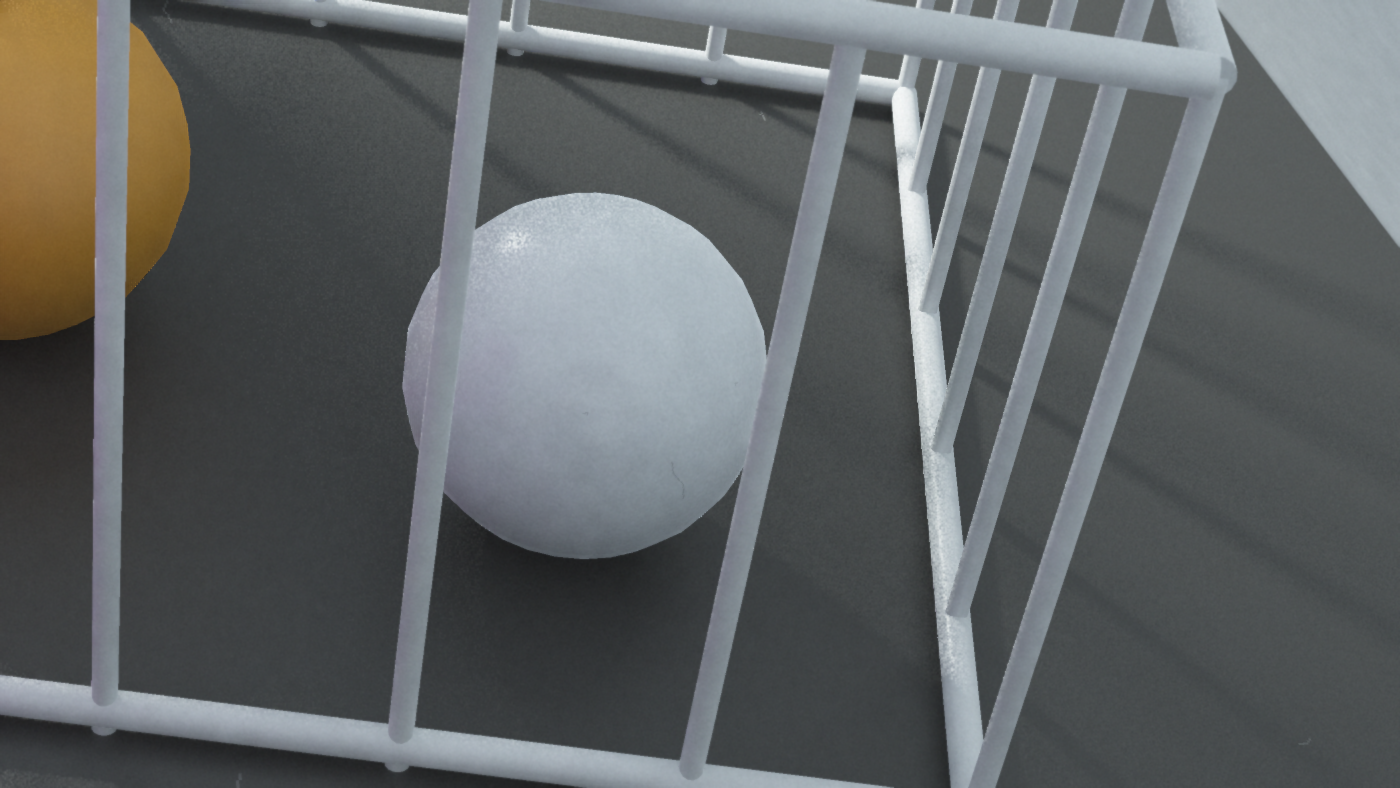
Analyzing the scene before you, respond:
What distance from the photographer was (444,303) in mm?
331

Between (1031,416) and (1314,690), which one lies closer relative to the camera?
(1314,690)

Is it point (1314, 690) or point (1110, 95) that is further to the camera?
point (1314, 690)

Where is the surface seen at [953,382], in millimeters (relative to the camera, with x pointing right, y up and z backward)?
(48, 2, -454)

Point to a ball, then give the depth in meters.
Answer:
[594,376], 0.392 meters

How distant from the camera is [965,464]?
47.3cm

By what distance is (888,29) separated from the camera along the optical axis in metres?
0.303

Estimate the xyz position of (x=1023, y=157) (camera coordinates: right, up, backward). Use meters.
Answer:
(0.057, 0.041, -0.423)

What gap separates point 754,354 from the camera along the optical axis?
0.411 meters

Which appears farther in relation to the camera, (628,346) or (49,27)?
(49,27)

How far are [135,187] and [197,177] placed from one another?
8.0 cm

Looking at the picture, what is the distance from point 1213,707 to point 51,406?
0.217 metres

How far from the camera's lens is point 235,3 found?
1.850ft

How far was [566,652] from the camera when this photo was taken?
414 millimetres

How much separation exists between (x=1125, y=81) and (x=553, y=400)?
4.81 inches

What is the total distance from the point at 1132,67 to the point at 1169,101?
307 mm

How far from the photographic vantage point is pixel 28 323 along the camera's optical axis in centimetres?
43.7

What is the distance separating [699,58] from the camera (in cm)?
57.1
